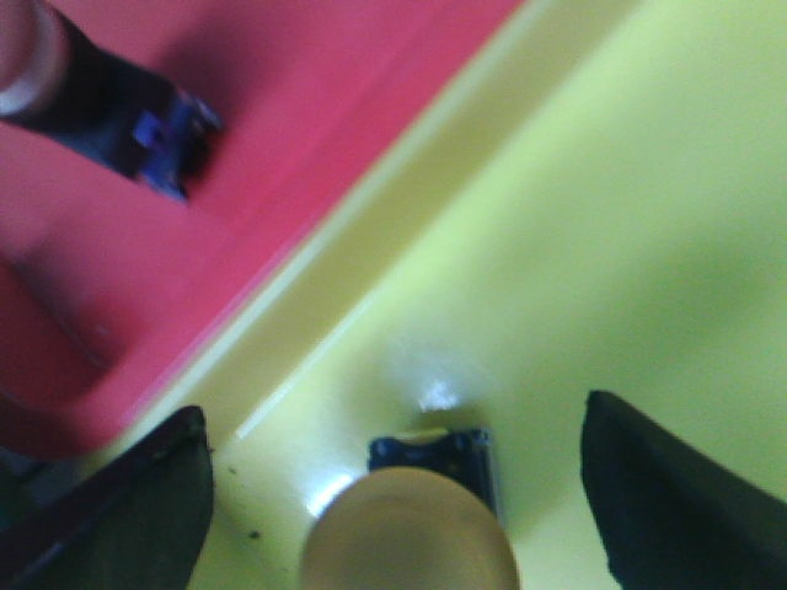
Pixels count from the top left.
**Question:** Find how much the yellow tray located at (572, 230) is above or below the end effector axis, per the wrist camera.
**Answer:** 0.02 m up

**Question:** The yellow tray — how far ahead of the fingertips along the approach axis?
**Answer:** roughly 0.07 m

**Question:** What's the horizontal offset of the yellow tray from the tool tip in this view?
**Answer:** 0.05 m to the right

